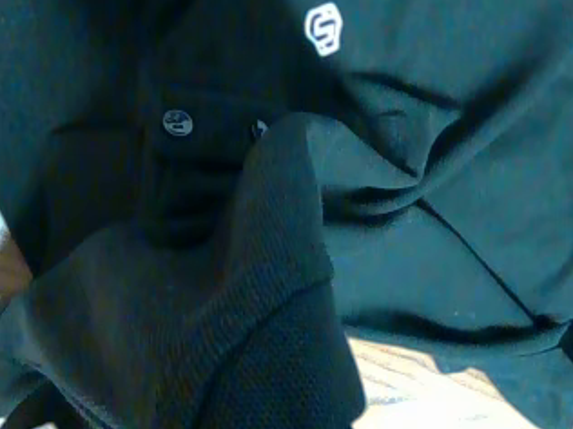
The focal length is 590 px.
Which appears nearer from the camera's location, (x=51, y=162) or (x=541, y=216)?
(x=51, y=162)

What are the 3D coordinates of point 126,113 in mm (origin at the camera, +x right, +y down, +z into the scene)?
(-69, -44, 259)

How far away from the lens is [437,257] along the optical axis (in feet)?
1.148

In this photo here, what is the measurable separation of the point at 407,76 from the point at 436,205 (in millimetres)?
75

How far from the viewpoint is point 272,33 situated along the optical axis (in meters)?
0.273

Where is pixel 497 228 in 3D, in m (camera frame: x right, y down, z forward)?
(0.130, 0.009, 0.358)

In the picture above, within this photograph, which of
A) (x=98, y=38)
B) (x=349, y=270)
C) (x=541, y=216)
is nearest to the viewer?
(x=98, y=38)

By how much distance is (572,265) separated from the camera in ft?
1.275

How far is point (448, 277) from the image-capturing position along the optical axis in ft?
1.175

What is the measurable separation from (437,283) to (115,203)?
0.650 ft

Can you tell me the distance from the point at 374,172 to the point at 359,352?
116 millimetres

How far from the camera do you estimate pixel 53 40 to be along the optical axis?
24.0 centimetres

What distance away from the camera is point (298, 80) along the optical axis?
0.937 ft

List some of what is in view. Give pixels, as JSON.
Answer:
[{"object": "cloth", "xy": [267, 274]}]

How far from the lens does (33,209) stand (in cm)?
25.3

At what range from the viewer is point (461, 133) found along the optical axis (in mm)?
332

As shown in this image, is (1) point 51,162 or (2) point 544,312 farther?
(2) point 544,312

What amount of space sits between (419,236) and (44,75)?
212mm
